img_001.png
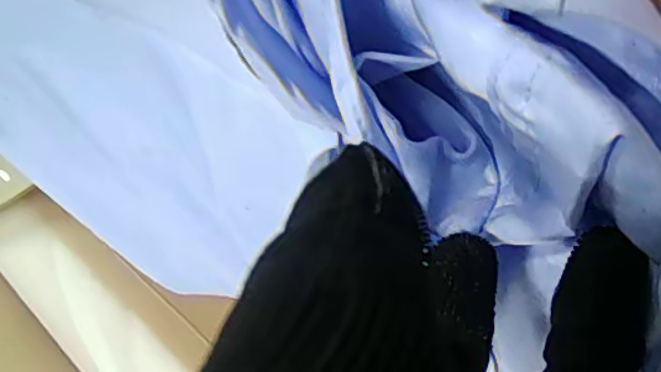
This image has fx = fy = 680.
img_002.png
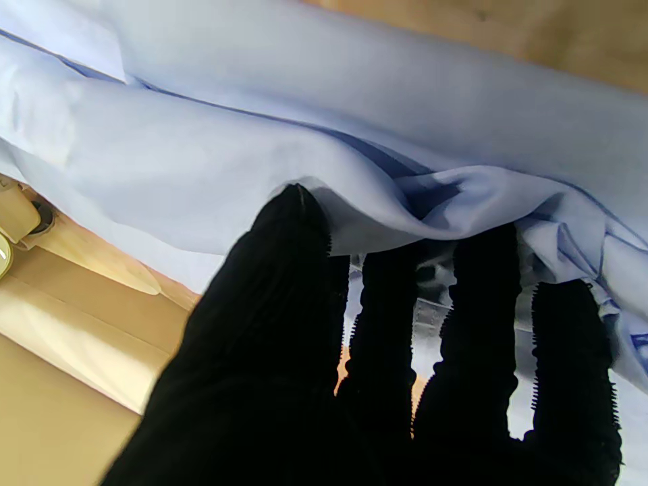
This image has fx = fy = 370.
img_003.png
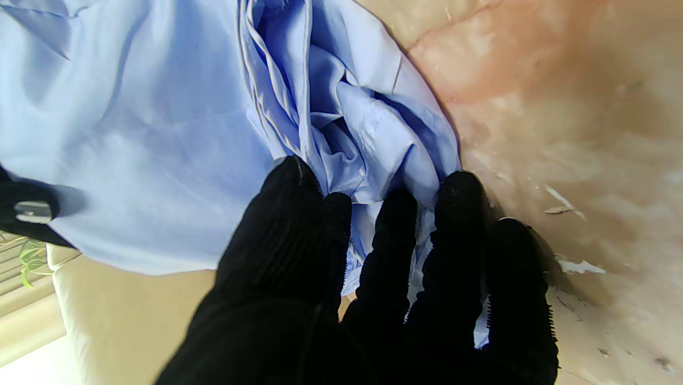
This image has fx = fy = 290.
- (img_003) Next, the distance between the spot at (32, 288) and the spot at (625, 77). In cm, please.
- I get 69.9 centimetres.
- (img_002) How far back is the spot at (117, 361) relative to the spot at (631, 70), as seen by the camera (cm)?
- Looks like 45.6 centimetres.
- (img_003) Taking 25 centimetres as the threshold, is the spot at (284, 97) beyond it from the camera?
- no
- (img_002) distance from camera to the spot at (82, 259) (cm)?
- I'd estimate 63.4 centimetres.
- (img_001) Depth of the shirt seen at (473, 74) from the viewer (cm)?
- Depth: 13.4 centimetres.
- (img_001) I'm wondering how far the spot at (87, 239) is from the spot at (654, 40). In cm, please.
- 58.2 centimetres or so.
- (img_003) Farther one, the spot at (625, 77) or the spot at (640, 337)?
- My answer is the spot at (640, 337).
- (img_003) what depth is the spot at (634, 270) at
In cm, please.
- Roughly 8.6 centimetres from the viewpoint.
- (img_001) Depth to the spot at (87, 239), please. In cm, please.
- Its depth is about 62.9 centimetres.
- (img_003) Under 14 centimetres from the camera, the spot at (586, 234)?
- yes
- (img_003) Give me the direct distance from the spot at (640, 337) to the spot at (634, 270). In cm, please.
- It's about 2.7 centimetres.
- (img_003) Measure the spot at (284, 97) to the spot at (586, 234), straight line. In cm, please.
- Straight line: 13.1 centimetres.
